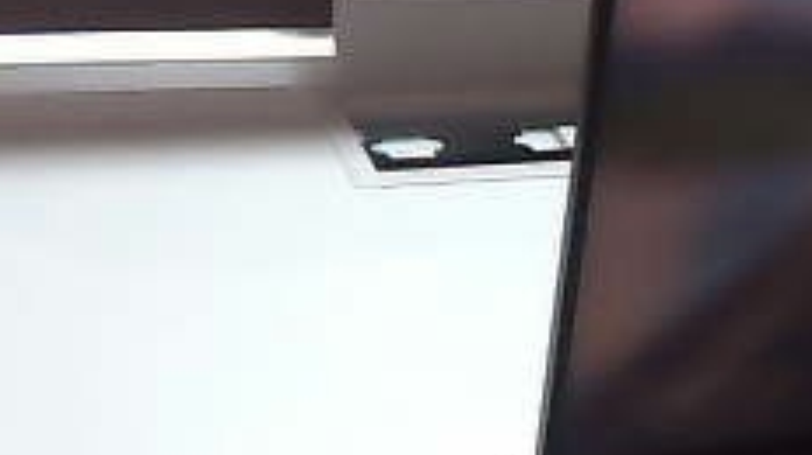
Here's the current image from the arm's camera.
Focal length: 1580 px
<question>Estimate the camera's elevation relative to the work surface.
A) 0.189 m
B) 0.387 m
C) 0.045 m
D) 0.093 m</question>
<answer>B) 0.387 m</answer>
